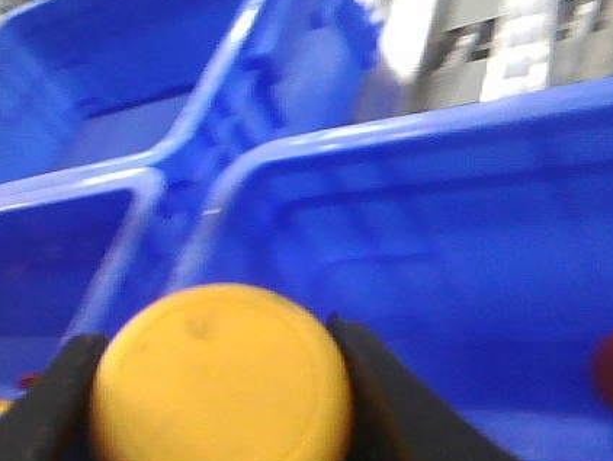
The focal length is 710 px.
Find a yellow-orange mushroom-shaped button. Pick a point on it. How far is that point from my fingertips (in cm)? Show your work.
Where the fingertips would meet: pixel (221, 382), depth ~ 11.7 cm
Yellow-orange mushroom-shaped button: pixel (222, 406), depth ~ 9.3 cm
Forward = object depth - fingertip depth = 9.3 - 11.7 = -2.4 cm
Right of the fingertips ~ 0.0 cm
Down from the fingertips ~ -0.3 cm
Straight-line distance = sqrt(forward**2 + right**2 + down**2) = sqrt((-2.4)**2 + 0.0**2 + (-0.3)**2) = 2.4 cm
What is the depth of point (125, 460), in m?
0.090
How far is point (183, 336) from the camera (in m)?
0.100
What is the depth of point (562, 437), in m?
0.346
